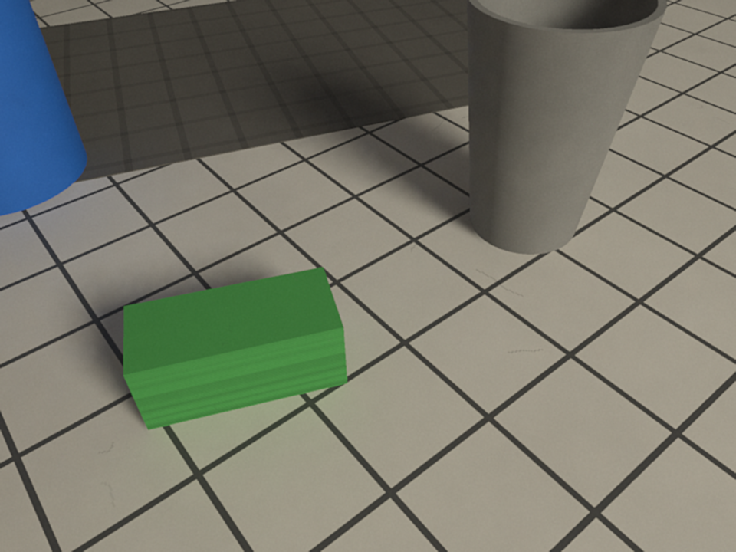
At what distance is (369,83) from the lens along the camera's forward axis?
1.355ft

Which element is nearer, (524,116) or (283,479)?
(283,479)

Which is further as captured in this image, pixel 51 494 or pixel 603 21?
pixel 603 21

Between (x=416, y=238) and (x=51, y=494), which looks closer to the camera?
(x=51, y=494)

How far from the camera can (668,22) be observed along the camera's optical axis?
481 mm

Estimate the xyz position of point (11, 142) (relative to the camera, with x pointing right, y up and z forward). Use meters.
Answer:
(-0.168, 0.063, 0.297)

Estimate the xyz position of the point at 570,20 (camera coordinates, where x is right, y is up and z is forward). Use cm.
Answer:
(8.6, 10.9, 26.7)

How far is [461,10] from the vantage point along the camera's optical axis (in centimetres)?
50.5

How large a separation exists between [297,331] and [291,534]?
0.064 m

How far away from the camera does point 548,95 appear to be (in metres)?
0.226

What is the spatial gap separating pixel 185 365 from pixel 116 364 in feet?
0.178

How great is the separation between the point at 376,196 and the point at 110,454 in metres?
0.174

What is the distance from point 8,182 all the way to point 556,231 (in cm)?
26.1

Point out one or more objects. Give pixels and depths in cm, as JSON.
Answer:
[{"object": "cup", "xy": [547, 110], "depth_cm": 23.0}]

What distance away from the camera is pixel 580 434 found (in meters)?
0.217

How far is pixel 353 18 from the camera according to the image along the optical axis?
1.632 ft

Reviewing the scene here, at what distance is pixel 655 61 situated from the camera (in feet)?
1.415

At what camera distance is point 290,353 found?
215mm
